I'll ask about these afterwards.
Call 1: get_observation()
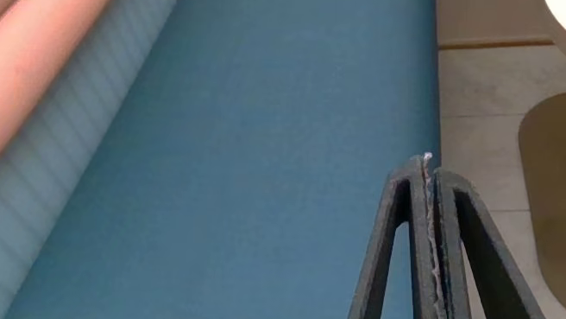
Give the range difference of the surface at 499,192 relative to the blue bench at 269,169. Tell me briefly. 18.9 in, approximately.
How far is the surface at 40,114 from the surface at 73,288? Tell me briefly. Estimated: 9.1 in.
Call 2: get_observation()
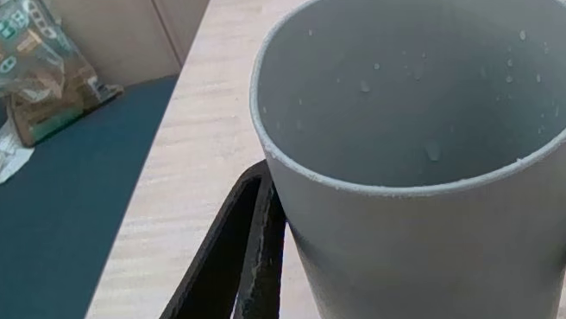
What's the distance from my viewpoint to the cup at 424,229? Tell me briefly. Close to 3.2 in.
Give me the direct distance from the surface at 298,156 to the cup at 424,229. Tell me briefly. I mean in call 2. It's about 1.9 in.
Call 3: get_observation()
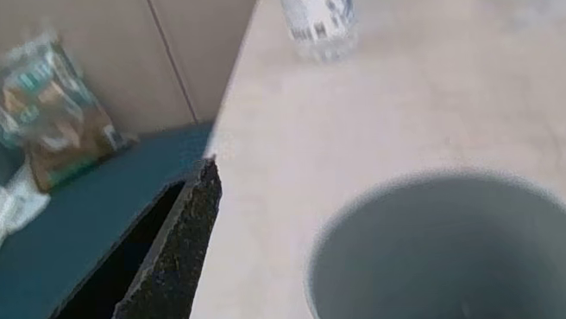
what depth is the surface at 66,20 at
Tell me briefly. That's 46.1 in.
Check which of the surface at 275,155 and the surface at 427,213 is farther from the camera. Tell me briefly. The surface at 275,155.
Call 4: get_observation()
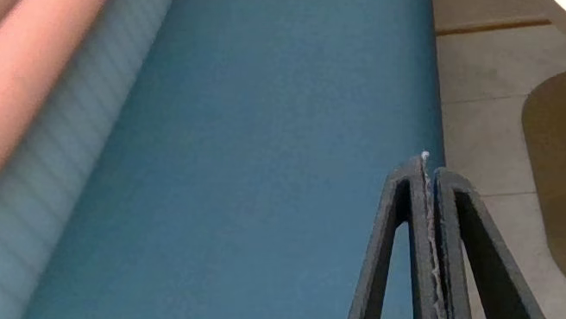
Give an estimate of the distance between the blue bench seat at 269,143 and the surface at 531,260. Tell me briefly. Somewhere around 24.3 in.
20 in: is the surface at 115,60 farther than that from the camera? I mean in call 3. Yes
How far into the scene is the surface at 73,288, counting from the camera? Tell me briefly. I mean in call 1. Its depth is about 25.7 in.
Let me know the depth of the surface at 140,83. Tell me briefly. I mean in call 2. Depth: 47.6 in.
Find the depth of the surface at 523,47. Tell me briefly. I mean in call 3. About 19.5 in from the camera.
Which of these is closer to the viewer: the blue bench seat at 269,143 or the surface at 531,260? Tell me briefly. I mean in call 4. The blue bench seat at 269,143 sits closer.
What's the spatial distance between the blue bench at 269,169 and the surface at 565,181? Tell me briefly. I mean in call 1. They're about 31.5 in apart.
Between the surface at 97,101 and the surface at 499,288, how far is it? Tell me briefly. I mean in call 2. Estimated: 44.2 in.
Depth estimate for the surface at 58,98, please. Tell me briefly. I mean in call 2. It's 43.6 in away.
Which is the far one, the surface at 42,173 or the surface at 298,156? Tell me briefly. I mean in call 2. The surface at 42,173.
